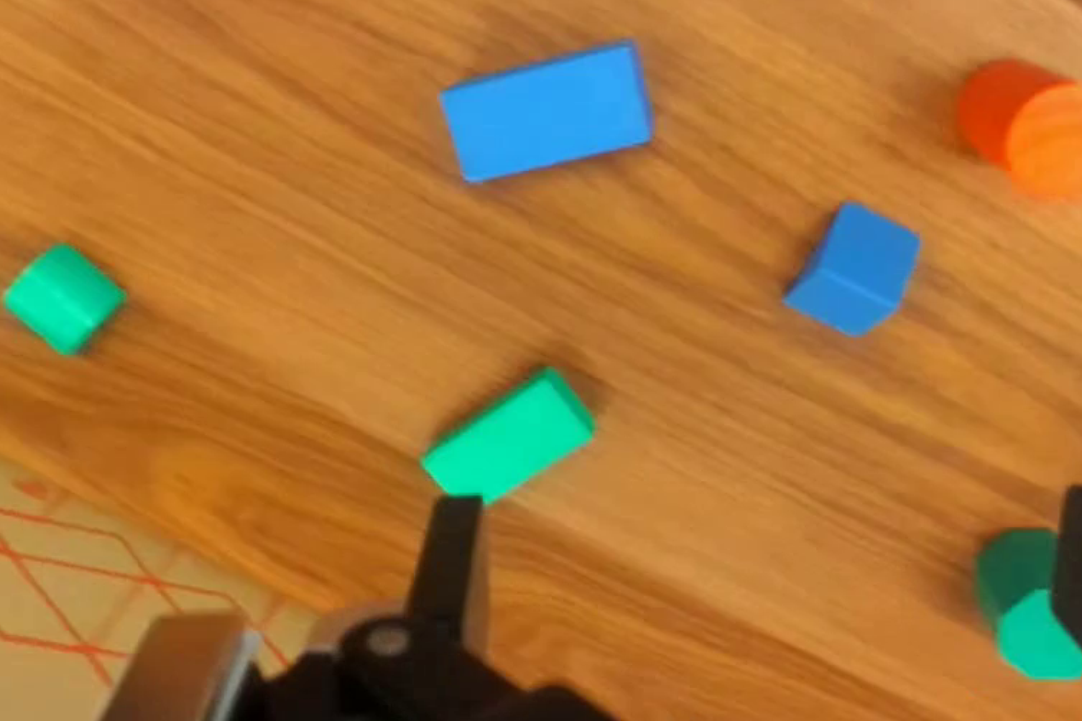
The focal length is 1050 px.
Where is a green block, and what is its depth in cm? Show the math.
Position in the image: (530, 428)
Opposite edges: (486, 410), (532, 476)
Size in the image = √((532 - 486)² + (476 - 410)²) = 80 px
Physical size ≈ 3.0 cm
Depth = focal length · physical size / size in the image = 1050 · 3.0 / 80 = 39.4 cm
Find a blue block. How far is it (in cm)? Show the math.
Position in the image: (556, 112)
Opposite edges: (452, 137), (645, 89)
Size in the image = √((645 - 452)² + (137 - 89)²) = 199 px
Physical size ≈ 6.2 cm
Depth = focal length · physical size / size in the image = 1050 · 6.2 / 199 = 32.7 cm
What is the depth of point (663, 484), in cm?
39.3
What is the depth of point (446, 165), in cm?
35.6
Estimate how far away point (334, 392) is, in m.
0.40
